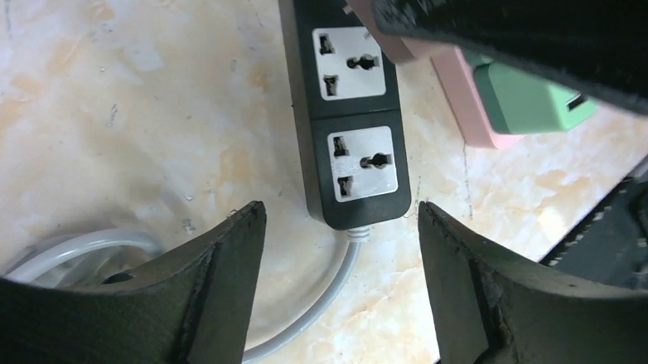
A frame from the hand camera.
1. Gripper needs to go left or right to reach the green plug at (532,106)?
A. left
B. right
B. right
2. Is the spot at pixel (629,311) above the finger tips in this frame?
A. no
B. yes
A. no
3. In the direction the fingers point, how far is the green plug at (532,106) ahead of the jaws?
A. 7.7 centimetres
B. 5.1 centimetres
B. 5.1 centimetres
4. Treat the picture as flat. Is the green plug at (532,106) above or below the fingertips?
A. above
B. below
A. above
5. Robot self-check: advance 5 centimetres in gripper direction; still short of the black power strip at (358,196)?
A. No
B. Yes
A. No
